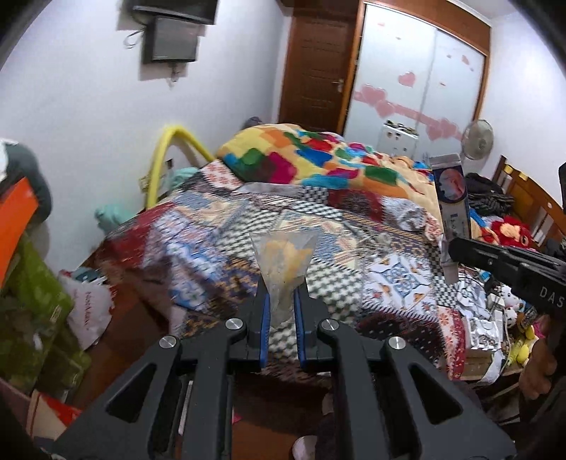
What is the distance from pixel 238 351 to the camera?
68 mm

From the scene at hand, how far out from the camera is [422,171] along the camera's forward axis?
1190 mm

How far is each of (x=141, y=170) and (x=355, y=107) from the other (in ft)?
6.573

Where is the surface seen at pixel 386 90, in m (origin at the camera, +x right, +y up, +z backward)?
(1.042, 1.385, -1.697)

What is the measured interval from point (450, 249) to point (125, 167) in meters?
1.303

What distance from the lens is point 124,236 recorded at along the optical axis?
0.426 m

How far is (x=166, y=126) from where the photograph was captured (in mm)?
1110

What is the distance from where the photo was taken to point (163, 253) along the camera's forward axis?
39.7 centimetres

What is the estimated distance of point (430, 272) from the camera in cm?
47.8

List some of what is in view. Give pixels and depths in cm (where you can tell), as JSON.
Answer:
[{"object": "patterned cover", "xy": [318, 226]}, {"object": "colourful patchwork blanket", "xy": [318, 159], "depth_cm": 89.5}, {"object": "white shopping bag", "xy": [88, 311]}, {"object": "clear plastic bag", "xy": [283, 260]}]

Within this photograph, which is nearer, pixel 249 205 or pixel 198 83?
pixel 249 205

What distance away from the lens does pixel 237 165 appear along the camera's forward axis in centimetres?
85.9

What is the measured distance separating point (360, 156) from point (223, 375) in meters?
1.223

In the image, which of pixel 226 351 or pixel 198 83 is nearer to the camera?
pixel 226 351

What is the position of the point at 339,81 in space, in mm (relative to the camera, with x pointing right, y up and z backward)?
(713, 1863, -2245)

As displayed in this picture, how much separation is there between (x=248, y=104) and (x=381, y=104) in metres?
1.392

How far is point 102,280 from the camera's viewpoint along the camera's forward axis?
699 millimetres

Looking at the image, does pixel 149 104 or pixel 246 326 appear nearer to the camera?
pixel 246 326
